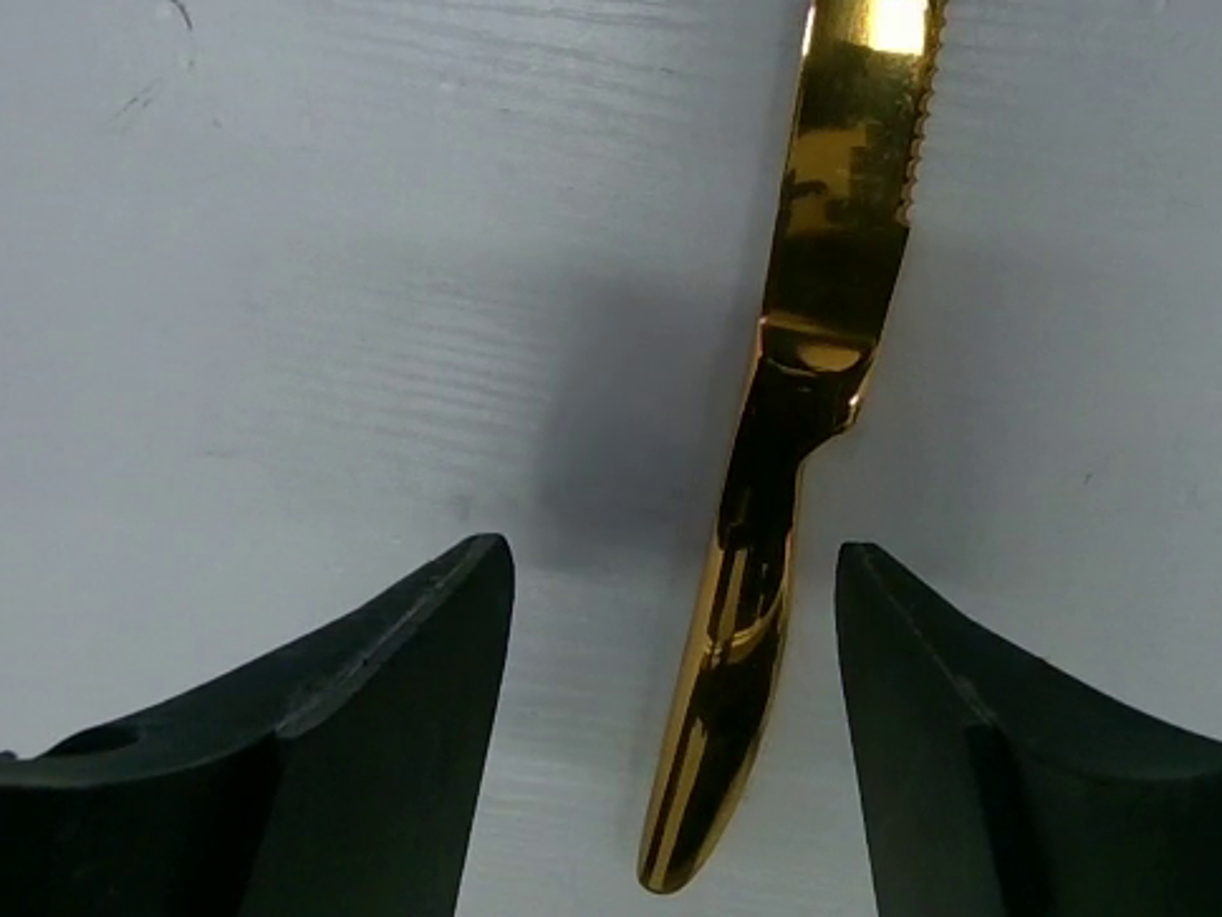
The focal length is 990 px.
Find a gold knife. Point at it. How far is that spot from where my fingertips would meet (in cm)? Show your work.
Where the fingertips would meet: at (672, 560), depth ≈ 14.9 cm
Gold knife: at (874, 26), depth ≈ 13.2 cm
Ahead = object depth - fingertip depth = 13.2 - 14.9 = -1.7 cm
Right of the fingertips ≈ 2.8 cm
Down from the fingertips ≈ -7.4 cm
Total distance = √(ahead² + right² + down²) = √((-1.7)² + 2.8² + (-7.4)²) = 8.1 cm
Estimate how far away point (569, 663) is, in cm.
17.7
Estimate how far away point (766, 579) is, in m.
0.164
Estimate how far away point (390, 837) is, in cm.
9.6
